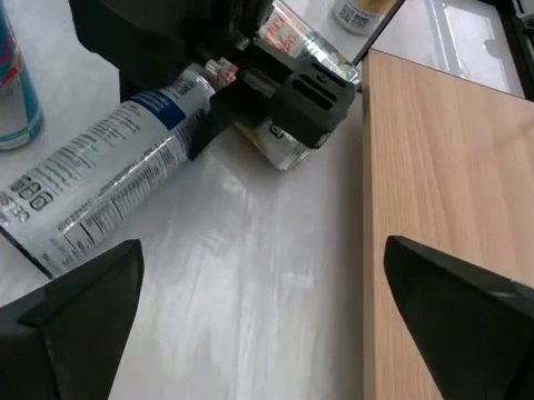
Must the jaws be moved left so they line up with the light wooden board at pixel (471, 189)? (Y/N)
Answer:
N
Quick one: lateral offset from the jaws to the canned beverage at pixel (56, 212)?
Answer:
Probably 0.101 m to the left.
How far from the camera would you say the light wooden board at pixel (471, 189) is?
Answer:
Maybe 0.279 m.
Please estimate how far the canned beverage at pixel (56, 212) lies ahead of the gripper tips along its pointing axis.
Answer:
0.078 m more.
